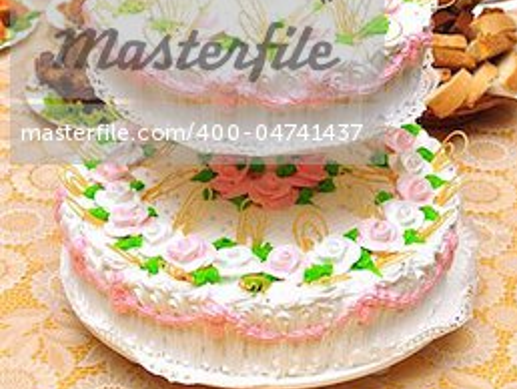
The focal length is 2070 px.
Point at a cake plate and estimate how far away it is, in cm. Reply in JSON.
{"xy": [385, 355], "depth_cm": 158.7}
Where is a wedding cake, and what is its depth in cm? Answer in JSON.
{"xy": [265, 197], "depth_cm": 163.0}
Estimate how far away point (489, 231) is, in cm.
180.8
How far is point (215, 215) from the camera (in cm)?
162.8
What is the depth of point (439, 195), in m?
1.683
